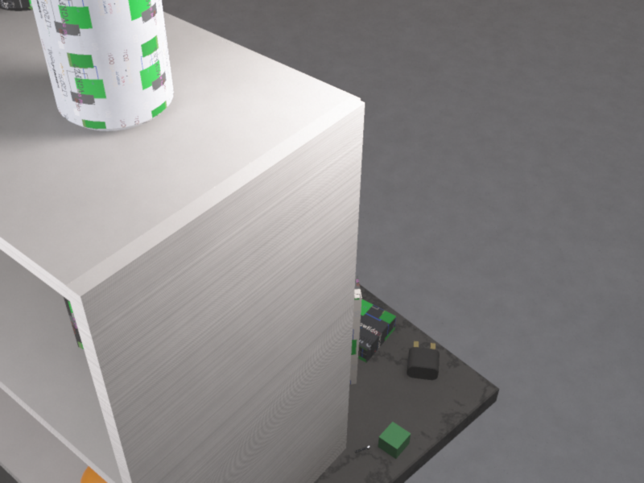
| farther of the block near (394, 439) and point (232, 223) | The block near (394, 439) |
| the plug near (423, 362) depth from viewpoint | 1.02 meters |
| distant one of point (261, 456), point (318, 468) | Point (318, 468) |
| distance camera to point (380, 124) | 2.91 meters |
| camera depth of point (369, 315) | 1.07 meters |
